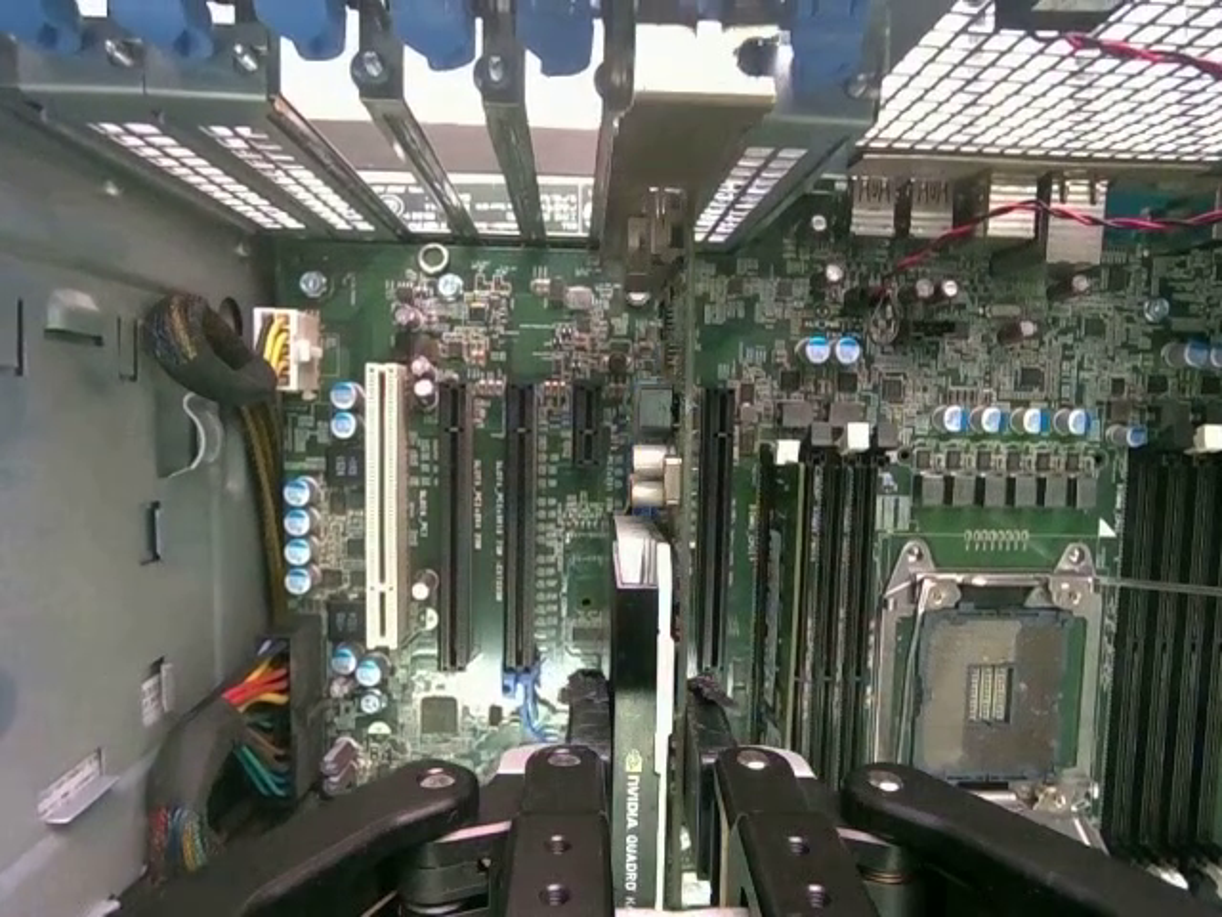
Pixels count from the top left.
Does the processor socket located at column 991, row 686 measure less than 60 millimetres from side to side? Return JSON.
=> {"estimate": false}
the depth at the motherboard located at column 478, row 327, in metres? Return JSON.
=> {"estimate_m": 0.235}
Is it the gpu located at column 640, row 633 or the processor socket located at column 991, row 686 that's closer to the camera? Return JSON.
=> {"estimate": "gpu"}
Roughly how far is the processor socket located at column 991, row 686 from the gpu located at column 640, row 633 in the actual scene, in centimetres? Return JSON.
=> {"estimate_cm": 17.7}
